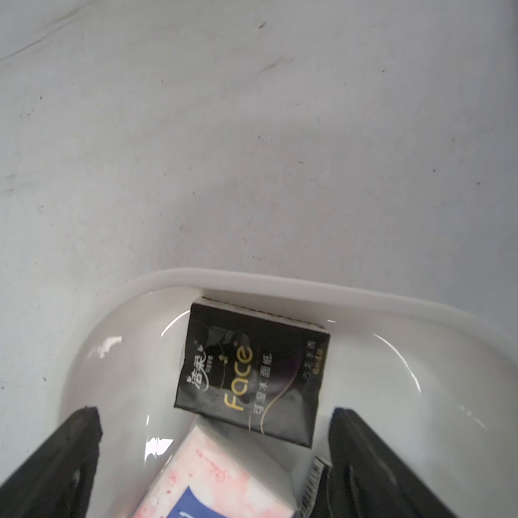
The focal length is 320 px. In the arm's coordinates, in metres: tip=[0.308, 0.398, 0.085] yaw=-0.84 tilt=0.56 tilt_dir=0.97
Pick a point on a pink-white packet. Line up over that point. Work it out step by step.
Pink-white packet: pixel (214, 487)
Going straight down, the gripper lands at: (231, 384)
Gap right in the image ≈ -0.007 m
Gap up in the image ≈ -0.039 m
Image right, in the arm's axes = (cos(yaw), sin(yaw)) = (cos(-0.84), sin(-0.84)) = (0.667, -0.745)
Image up, in the arm's axes = (-sin(yaw), cos(yaw)) = (0.745, 0.667)
Move = gap right × image right + gap up × image up = -0.007 × (0.667, -0.745) + (-0.039) × (0.745, 0.667) = (-0.034, -0.021) m
New position = tip + move = (0.308, 0.398) + (-0.034, -0.021) = (0.274, 0.377) m
Distance to move = √((-0.034)² + (-0.021)²) = 0.040 m
Already lined up (within 0.02 m)? 0.040 ≥ 0.02, so no
